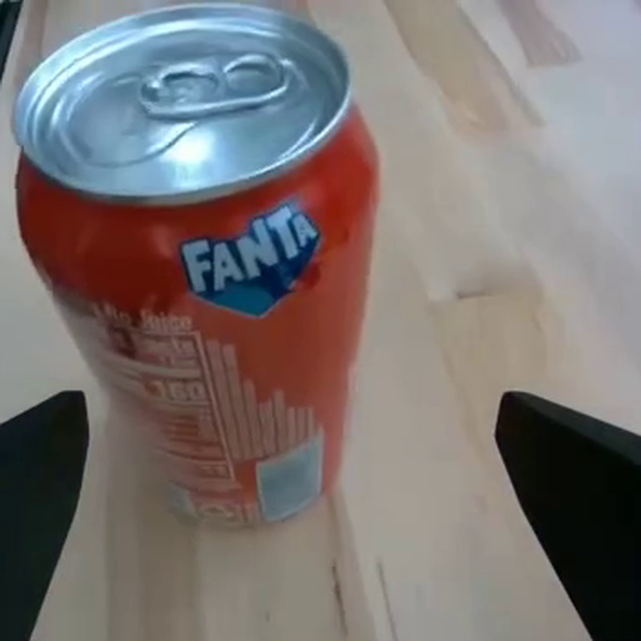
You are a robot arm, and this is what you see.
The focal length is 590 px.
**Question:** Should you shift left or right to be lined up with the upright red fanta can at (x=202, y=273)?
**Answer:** Left

